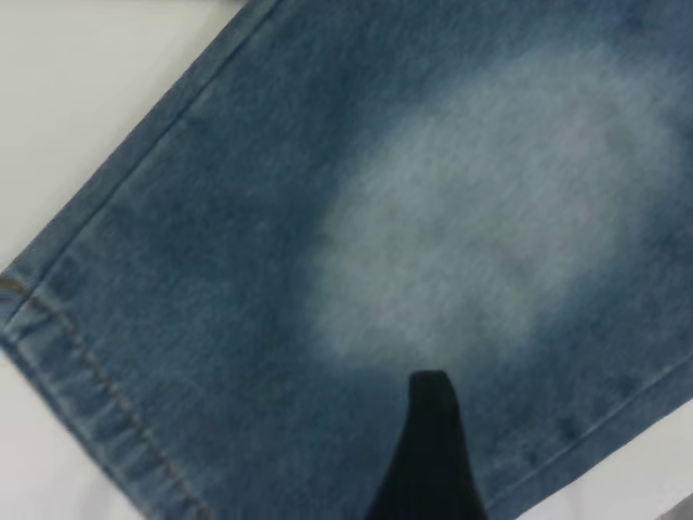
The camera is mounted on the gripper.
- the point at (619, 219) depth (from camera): 24.6 cm
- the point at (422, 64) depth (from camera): 23.5 cm
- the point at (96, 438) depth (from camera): 23.5 cm
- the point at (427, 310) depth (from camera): 24.1 cm
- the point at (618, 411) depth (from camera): 24.9 cm
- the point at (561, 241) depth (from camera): 24.4 cm
